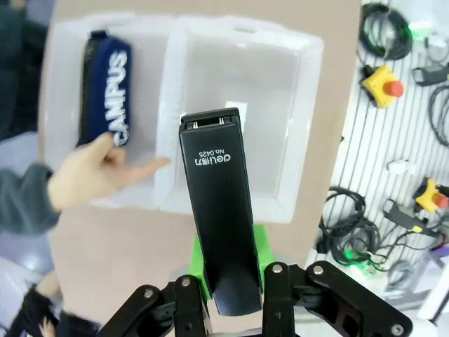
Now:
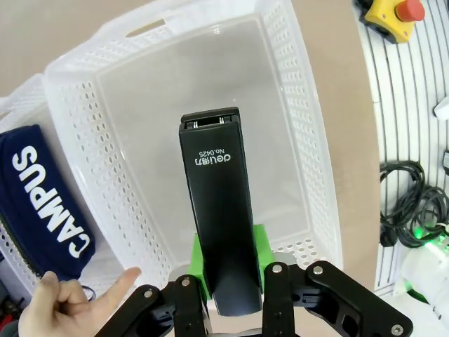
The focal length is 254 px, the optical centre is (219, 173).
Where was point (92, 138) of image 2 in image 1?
[175, 72]
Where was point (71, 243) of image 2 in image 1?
[117, 135]
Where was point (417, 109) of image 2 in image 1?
[375, 159]
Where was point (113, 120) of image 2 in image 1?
[188, 69]
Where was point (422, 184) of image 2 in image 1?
[361, 215]
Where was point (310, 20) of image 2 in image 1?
[327, 70]
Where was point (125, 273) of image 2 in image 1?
[156, 160]
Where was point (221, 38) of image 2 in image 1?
[274, 56]
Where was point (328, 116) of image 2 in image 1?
[314, 127]
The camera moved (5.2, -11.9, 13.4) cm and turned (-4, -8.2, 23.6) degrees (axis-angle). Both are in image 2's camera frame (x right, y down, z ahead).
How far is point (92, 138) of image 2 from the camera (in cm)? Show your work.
In image 1: (175, 72)
Lens distortion: too large to triangulate
Estimated depth: about 24.2 cm
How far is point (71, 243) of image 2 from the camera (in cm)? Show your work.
In image 1: (117, 135)
Lens distortion: too large to triangulate
Estimated depth: about 27.7 cm
